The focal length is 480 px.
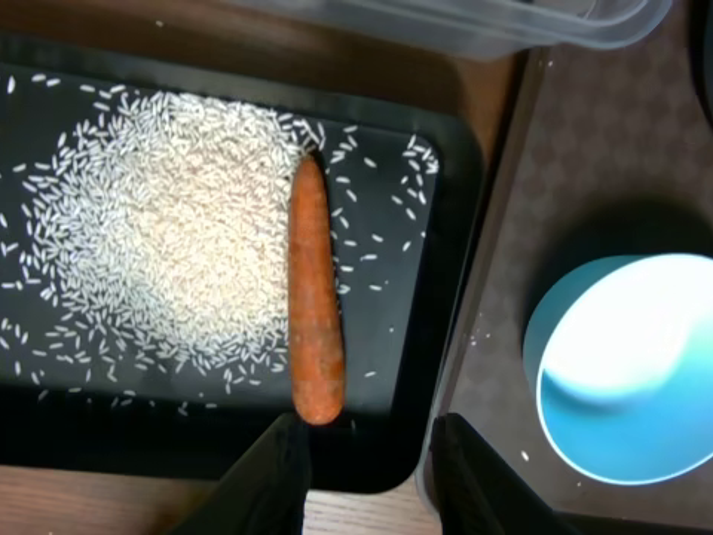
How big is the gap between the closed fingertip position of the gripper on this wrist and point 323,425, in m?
0.185

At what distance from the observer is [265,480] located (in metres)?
0.067

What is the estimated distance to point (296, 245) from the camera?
0.227m

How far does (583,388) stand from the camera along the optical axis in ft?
0.897

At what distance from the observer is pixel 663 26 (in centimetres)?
23.2

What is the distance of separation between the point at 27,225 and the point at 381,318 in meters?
0.179

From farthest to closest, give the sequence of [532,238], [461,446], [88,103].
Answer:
[532,238], [88,103], [461,446]

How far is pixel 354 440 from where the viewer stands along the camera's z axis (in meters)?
0.274

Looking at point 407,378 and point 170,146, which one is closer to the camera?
point 170,146

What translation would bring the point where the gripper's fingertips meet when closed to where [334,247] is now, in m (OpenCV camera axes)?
(-0.012, -0.044, 0.151)

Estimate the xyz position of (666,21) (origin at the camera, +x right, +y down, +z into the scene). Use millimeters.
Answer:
(152, -121, 232)

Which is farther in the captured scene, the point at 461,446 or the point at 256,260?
the point at 256,260

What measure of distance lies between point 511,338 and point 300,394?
119mm

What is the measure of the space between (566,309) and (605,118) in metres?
0.102

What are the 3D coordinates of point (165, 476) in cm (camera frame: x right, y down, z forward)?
(-9.4, 10.3, 23.8)

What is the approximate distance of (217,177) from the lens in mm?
229

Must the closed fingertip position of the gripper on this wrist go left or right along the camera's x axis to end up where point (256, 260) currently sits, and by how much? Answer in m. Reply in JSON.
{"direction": "left", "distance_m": 0.051}

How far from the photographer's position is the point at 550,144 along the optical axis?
0.792ft

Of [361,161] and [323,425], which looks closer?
[361,161]

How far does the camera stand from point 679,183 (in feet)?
0.826

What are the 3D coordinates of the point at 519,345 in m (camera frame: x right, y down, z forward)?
(0.091, 0.044, 0.267)

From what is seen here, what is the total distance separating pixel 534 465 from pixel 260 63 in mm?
271

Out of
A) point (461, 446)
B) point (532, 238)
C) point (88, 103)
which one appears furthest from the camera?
point (532, 238)

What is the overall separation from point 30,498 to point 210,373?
0.127 m

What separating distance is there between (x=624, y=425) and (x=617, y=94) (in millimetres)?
179

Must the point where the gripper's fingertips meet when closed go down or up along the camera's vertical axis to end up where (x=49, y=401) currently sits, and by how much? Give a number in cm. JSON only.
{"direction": "down", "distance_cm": 3.7}

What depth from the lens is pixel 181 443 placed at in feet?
0.842
